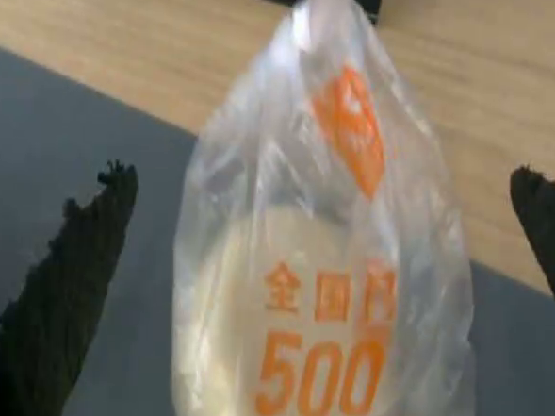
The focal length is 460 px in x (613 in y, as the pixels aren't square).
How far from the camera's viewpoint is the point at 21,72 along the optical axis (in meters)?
0.250

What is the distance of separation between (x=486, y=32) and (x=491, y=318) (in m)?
0.174

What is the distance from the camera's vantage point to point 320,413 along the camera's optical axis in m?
0.112

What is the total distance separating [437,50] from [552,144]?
0.264ft

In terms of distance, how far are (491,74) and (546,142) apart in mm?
47

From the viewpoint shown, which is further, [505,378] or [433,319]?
[505,378]

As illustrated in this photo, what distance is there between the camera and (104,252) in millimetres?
106

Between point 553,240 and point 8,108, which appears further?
point 8,108

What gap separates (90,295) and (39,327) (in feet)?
0.061

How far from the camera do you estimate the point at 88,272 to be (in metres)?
0.099

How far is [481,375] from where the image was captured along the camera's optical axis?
0.186 metres

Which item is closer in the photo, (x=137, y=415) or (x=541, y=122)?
(x=137, y=415)

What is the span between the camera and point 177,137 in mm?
237

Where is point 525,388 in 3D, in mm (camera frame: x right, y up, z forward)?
(100, -55, 186)

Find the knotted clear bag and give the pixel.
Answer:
[327, 295]

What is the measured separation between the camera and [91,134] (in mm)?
232

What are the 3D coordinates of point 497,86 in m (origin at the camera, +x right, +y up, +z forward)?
(0.137, 0.056, 0.280)

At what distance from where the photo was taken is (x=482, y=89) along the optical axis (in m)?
0.278
